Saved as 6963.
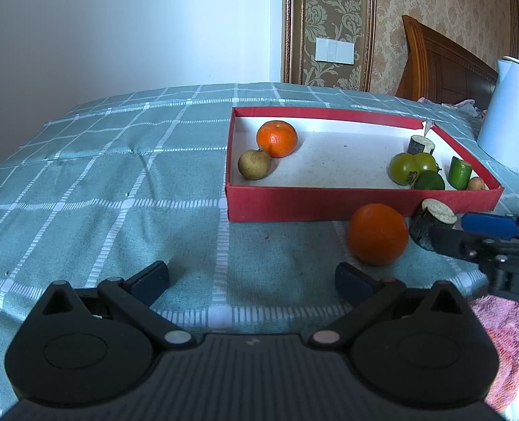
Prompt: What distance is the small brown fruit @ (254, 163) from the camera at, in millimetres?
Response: 223 millimeters or so.

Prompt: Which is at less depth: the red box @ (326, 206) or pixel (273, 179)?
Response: The red box @ (326, 206) is the nearer one.

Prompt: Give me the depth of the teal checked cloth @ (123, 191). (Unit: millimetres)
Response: The depth is 223 millimeters.

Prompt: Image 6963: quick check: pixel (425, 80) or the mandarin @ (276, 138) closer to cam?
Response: It looks like the mandarin @ (276, 138) is nearer.

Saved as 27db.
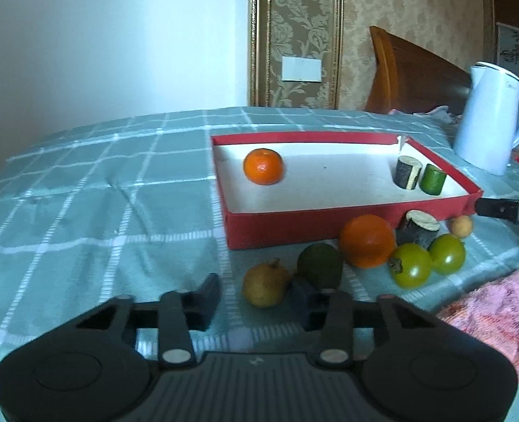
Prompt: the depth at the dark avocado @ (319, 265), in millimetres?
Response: Maybe 165 millimeters.

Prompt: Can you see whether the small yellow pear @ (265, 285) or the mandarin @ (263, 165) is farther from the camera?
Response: I'd go with the mandarin.

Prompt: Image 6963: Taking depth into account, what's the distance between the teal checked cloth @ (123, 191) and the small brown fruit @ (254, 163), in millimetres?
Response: About 132 millimeters apart.

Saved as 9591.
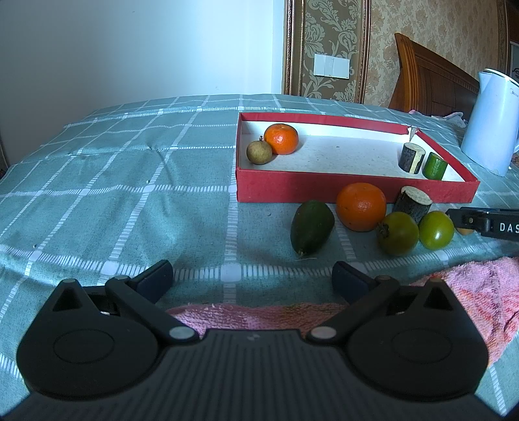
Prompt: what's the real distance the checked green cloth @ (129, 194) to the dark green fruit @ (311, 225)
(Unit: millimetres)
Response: Roughly 183 millimeters.

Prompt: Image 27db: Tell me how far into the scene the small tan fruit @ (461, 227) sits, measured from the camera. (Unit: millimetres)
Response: About 219 millimeters.

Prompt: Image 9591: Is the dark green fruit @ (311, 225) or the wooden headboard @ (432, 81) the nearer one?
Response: The dark green fruit, it seems.

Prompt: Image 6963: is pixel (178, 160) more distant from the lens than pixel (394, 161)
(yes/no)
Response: Yes.

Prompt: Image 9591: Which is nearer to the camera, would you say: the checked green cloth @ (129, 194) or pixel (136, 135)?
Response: It's the checked green cloth @ (129, 194).

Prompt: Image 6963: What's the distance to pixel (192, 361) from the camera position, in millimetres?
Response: I'd estimate 51 millimeters.

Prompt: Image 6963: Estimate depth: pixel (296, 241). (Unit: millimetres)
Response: It's about 182 millimeters away.

